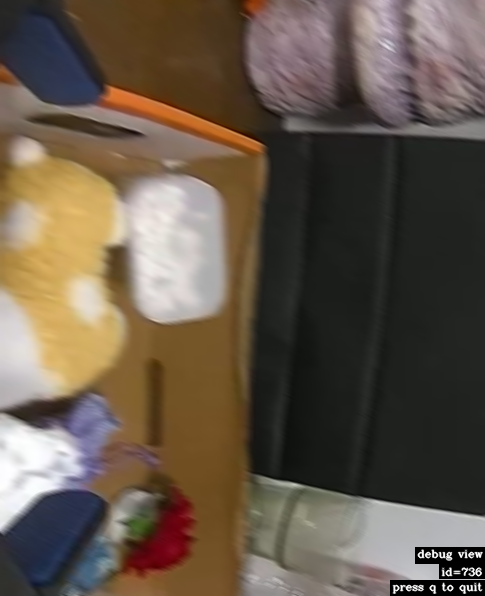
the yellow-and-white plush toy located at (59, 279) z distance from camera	24 centimeters
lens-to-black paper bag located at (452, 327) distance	38 centimeters
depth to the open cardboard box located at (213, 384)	37 centimeters
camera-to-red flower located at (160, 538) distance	34 centimeters
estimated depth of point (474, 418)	37 centimeters
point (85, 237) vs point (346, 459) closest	point (85, 237)
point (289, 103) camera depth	48 centimeters
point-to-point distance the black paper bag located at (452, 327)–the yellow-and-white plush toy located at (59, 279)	26 centimeters
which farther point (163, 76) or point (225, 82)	point (225, 82)
